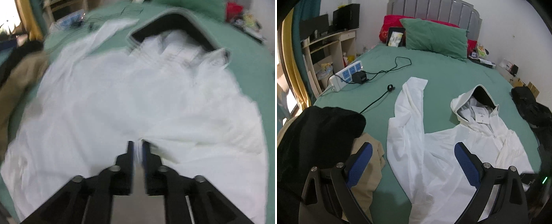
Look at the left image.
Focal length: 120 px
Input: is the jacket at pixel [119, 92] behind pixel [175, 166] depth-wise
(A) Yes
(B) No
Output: (A)
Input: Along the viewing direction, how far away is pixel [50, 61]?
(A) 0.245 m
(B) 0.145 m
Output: (A)
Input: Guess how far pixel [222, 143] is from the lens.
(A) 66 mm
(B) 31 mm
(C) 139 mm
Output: (C)
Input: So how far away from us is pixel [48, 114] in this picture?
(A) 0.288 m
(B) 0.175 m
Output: (B)
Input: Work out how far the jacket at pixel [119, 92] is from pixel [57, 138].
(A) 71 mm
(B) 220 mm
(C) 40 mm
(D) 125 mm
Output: (D)
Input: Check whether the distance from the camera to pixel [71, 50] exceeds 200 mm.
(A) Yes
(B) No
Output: (A)
